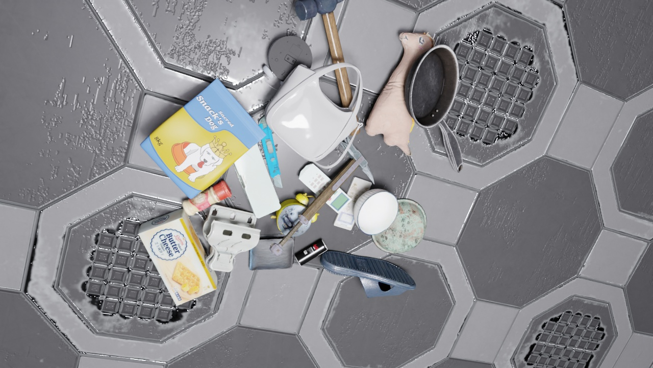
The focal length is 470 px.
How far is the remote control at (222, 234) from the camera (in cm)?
112.0
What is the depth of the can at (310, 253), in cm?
118.3
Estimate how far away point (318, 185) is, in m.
1.12
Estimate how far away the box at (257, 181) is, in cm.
107.3
